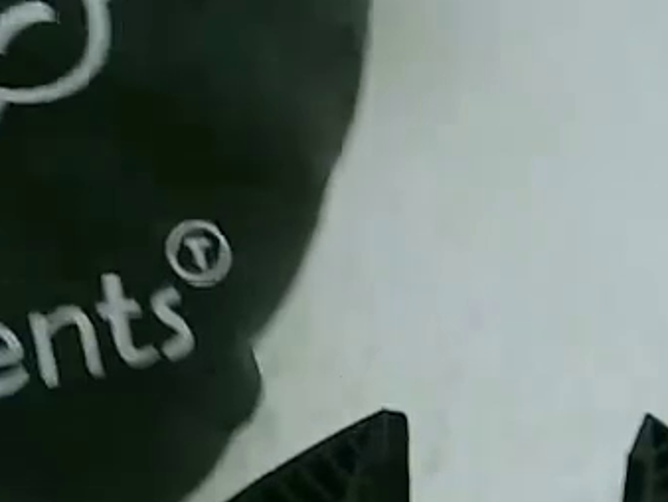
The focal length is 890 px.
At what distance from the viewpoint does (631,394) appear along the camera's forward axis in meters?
0.215

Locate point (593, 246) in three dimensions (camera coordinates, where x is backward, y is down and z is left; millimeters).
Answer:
(-216, -2, -64)

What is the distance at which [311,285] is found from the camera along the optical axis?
0.741 ft

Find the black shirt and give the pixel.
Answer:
(22, 216)

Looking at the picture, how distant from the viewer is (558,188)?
8.57 inches

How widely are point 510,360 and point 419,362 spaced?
0.023 m

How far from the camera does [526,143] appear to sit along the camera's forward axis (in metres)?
0.219

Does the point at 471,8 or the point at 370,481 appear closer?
the point at 370,481

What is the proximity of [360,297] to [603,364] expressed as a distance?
0.063 meters

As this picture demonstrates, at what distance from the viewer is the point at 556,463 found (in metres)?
0.217

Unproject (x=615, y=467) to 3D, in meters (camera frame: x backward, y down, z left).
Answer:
(-0.215, 0.054, -0.071)

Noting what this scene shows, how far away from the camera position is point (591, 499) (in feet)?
0.707

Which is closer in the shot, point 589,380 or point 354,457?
point 354,457

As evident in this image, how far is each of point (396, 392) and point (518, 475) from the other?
0.123 ft

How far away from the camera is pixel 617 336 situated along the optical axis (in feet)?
0.707

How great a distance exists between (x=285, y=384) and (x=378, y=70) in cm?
8.2

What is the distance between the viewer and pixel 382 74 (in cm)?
22.4
